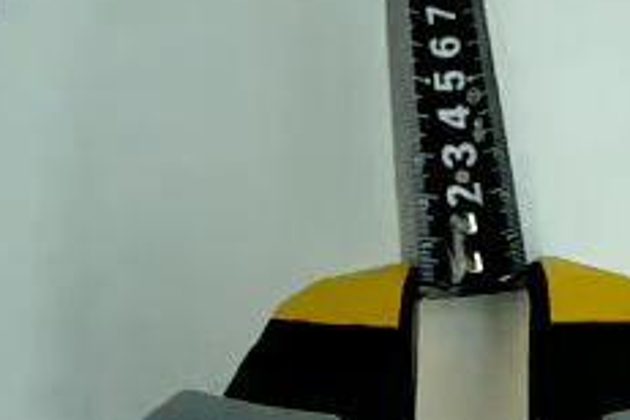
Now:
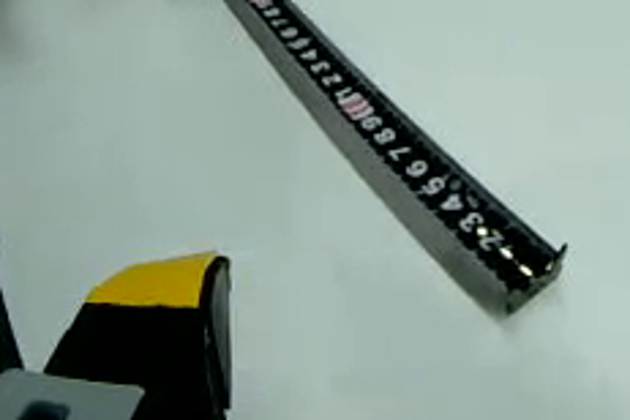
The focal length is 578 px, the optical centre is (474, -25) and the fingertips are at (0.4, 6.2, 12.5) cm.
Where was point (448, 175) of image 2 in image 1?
[474, 78]
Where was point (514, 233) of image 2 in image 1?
[496, 205]
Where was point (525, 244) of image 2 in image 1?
[497, 229]
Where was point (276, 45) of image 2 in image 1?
out of view
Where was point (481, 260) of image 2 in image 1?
[431, 215]
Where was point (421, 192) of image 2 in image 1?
[428, 81]
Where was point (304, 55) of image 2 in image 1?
out of view
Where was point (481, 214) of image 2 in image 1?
[477, 152]
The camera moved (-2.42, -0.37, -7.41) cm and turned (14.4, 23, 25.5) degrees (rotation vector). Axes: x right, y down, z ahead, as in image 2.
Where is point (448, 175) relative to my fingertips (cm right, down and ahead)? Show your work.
In image 1: (474, 78)
Lens distortion: small
With the camera's turn undone = (474, 78) rotated by (-14.4, -23, -25.5) degrees = (316, 293)
Parallax in x = 316 - 448 = -132 px
Pixels from centre = 316 - 474 = -158 px
Depth = (focal length × move right - pixels from centre × move ahead) / parallax = (578 × (-2.42) - (-158) × (-7.41)) / (-132) = (-1398.76 - 1170.78) / (-132) = -2569.54 / (-132) = 19.5 cm
Right of the camera ≈ -0.9 cm
Down from the camera ≈ 7.1 cm
From the fingertips = (right, down, depth) - fingertips = (-0.9, 7.1, 19.5) - (0.4, 6.2, 12.5) = (-1.3, 0.9, 7.0) cm
Between the fingers? no
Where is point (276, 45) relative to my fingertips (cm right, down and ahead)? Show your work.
In image 1: out of view, so can't triangulate
Depth by eye ≈ 25.2 cm
Right of the camera ≈ -9.0 cm
Down from the camera ≈ 3.2 cm
From the fingertips = (right, down, depth) - fingertips = (-9.0, 3.2, 25.2) - (0.4, 6.2, 12.5) = (-9.4, -3.0, 12.7) cm
Between the fingers? no
